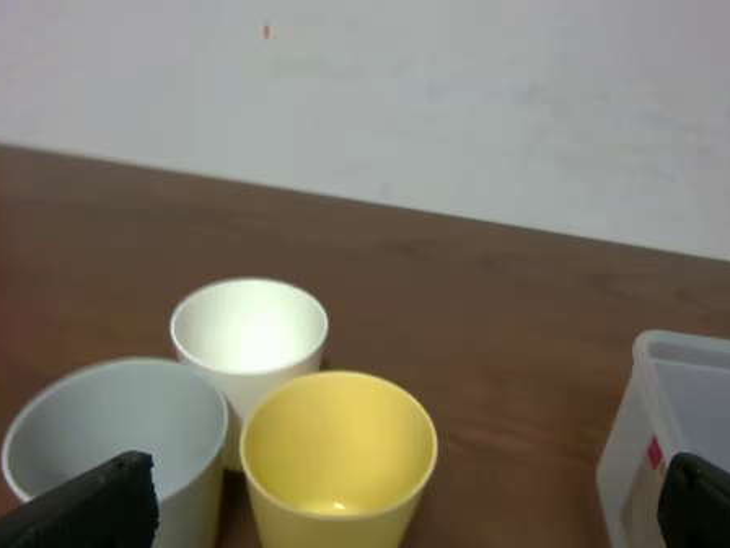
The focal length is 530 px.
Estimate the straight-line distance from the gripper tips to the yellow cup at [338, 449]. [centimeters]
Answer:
Estimated at 16.7 cm.
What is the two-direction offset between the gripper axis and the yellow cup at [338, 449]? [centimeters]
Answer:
You'd move 3.0 cm to the left and 10.7 cm down.
